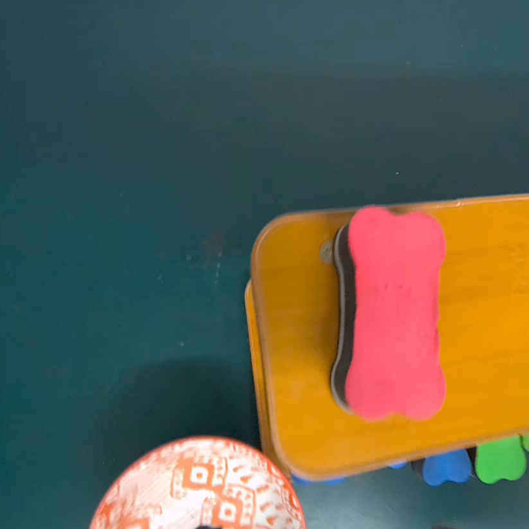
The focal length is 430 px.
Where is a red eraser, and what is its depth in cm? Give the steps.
Position in the image: (387, 379)
Opposite edges: (388, 211), (388, 415)
Apparent size = 415 - 211 = 204 px
True size ≈ 6.9 cm
Depth = focal length * true size / apparent size = 430 * 6.9 / 204 = 14.5 cm
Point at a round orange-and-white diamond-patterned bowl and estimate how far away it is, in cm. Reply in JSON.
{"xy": [203, 480], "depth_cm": 27.5}
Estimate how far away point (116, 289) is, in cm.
28.8
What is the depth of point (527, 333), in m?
0.187
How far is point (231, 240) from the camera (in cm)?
30.6
